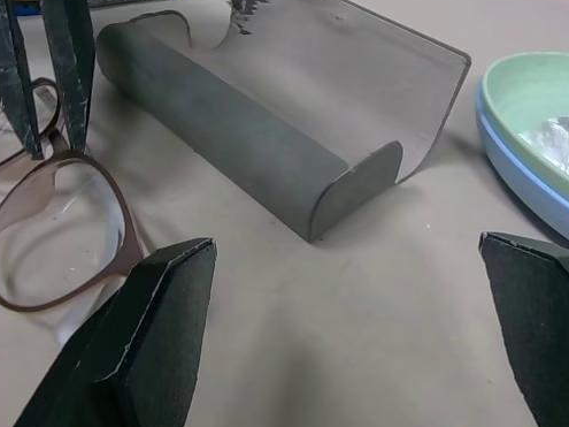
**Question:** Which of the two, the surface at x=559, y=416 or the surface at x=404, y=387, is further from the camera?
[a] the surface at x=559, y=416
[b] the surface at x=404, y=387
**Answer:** b

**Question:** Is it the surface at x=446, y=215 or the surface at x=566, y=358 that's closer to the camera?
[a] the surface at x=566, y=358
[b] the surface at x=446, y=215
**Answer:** a

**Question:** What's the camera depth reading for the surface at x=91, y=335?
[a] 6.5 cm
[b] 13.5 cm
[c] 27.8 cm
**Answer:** a

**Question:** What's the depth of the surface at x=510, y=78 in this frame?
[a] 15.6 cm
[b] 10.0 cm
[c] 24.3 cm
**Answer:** c

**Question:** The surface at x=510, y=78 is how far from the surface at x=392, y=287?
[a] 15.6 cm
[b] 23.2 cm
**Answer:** a

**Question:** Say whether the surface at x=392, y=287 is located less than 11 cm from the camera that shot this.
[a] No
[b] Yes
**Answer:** a

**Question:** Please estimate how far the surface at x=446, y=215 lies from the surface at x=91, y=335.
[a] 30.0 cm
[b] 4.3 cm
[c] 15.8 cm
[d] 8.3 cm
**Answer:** c

